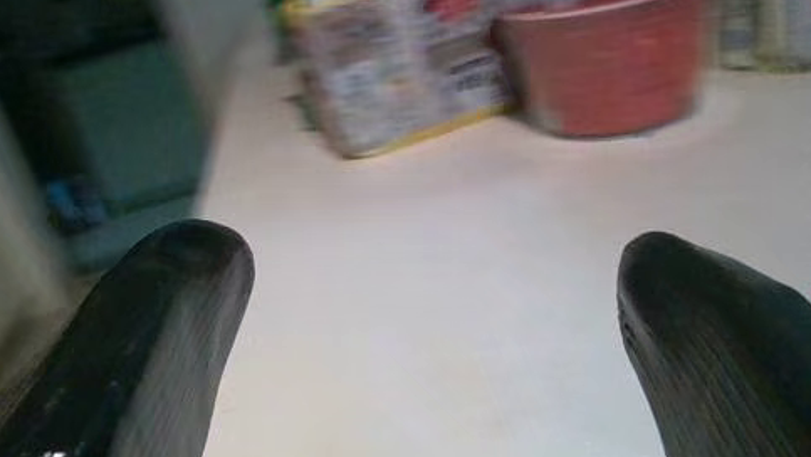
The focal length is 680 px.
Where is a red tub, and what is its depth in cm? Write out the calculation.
Pixel: (610, 64)
Endpoints: (520, 87), (707, 37)
Apparent span = √((707 − 520)² + (87 − 37)²) = 194 px
Physical span ≈ 11.2 cm
Depth = focal length × physical span ÷ apparent span = 680 × 11.2 ÷ 194 = 39.3 cm
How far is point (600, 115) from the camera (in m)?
0.41
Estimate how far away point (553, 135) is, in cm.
44.7
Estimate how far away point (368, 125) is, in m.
0.48
